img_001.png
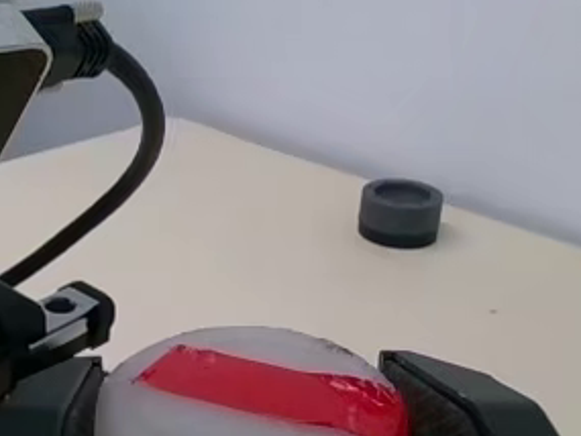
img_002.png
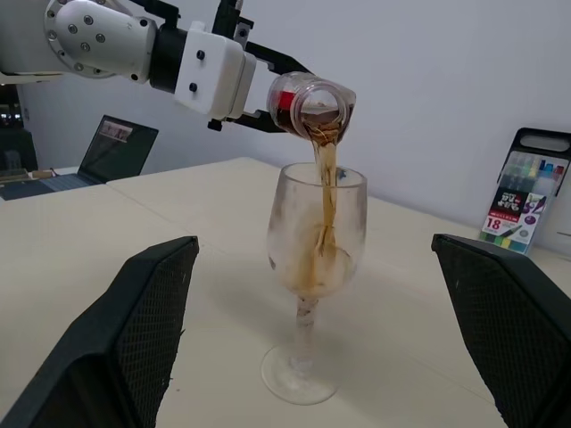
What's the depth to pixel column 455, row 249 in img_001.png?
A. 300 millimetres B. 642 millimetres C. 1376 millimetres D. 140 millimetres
B
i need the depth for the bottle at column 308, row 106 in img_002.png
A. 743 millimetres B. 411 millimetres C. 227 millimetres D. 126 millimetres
C
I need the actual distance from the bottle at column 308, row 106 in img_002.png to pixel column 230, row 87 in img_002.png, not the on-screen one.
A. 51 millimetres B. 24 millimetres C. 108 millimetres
A
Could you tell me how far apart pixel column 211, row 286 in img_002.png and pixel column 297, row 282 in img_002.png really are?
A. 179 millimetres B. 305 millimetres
A
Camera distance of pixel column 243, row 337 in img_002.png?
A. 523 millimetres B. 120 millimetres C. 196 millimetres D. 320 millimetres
D
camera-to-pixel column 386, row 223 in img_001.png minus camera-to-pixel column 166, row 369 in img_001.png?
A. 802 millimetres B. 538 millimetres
B
